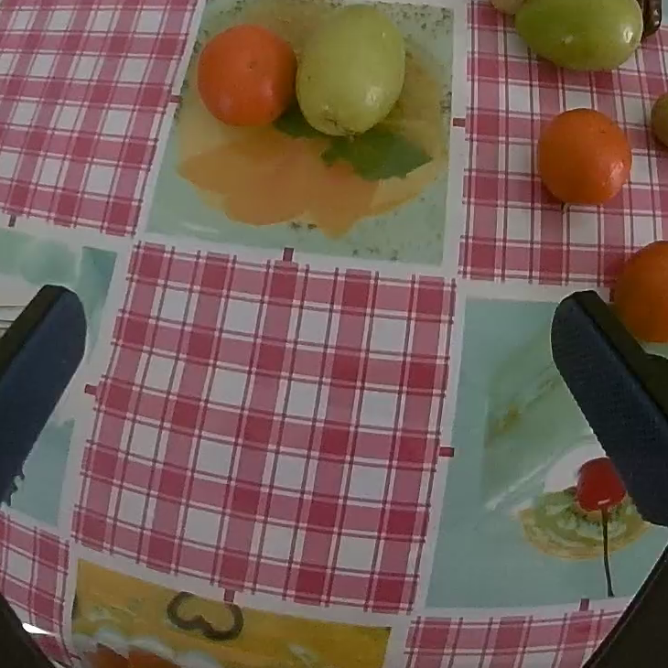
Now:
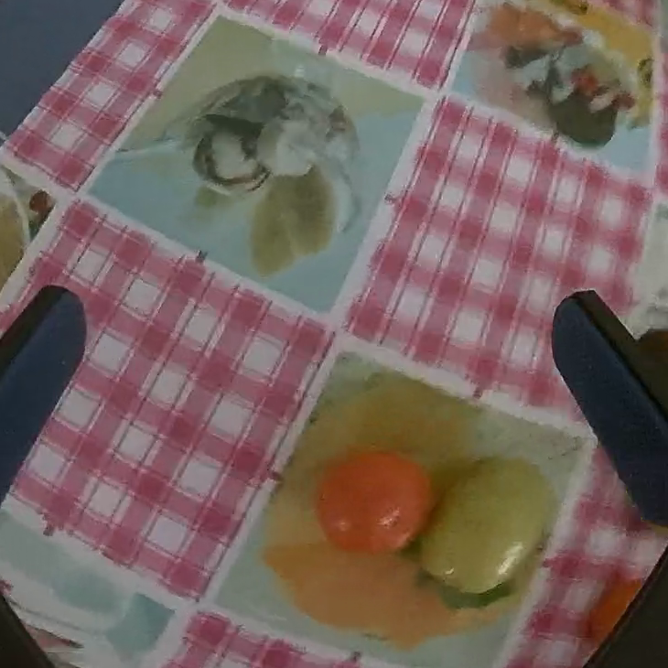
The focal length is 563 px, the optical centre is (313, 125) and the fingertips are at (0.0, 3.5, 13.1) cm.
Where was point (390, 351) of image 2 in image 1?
out of view
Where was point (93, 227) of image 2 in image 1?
out of view
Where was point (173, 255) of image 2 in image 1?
out of view
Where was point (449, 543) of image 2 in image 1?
[316, 82]
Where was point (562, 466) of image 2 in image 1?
[439, 32]
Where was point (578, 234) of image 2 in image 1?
out of view
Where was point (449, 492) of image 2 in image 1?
[307, 44]
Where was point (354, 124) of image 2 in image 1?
out of view
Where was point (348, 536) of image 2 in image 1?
[232, 111]
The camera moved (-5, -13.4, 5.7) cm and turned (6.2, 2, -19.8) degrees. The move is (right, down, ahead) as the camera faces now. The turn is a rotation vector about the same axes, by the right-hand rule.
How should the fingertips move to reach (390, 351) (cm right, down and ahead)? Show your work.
Same point in image 1: out of view, so can't triangulate
Depth ≈ 20.4 cm
Right of the camera ≈ 3.0 cm
Down from the camera ≈ 8.8 cm
Offset = (right, down, depth) − fingertips = (3.0, 8.8, 20.4) − (0.0, 3.5, 13.1) = (3.0, 5.3, 7.3) cm
Between the fingers? no
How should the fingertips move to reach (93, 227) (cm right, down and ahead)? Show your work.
Same point in image 1: out of view, so can't triangulate
Depth ≈ 21.8 cm
Right of the camera ≈ -9.1 cm
Down from the camera ≈ 4.2 cm
Offset = (right, down, depth) − fingertips = (-9.1, 4.2, 21.8) − (0.0, 3.5, 13.1) = (-9.1, 0.7, 8.7) cm
Between the fingers? no
